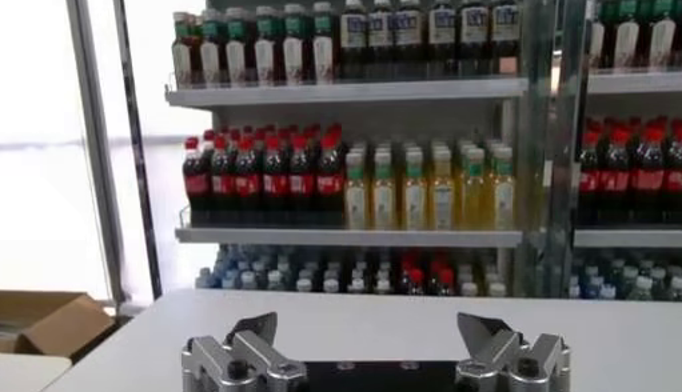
**Question:** From the camera, how far is the surface at (207, 282)? Answer in feet.
**Answer:** About 4.0 feet.

**Question:** what depth is the surface at (521, 174) at
Answer in feet.
**Answer:** About 3.4 feet.

**Question:** In this image, which is closer: the surface at (204, 72) or the surface at (160, 24)?
**Answer:** The surface at (204, 72).

**Question:** depth check: the surface at (12, 299) vs the surface at (174, 60), which is farther
**Answer:** The surface at (12, 299).

**Question:** How far is the surface at (207, 282) from the surface at (174, 60)? Answer in feet.
**Answer:** About 2.0 feet.

**Question:** Range to the surface at (30, 7)? Answer in feet.
**Answer:** About 5.9 feet.

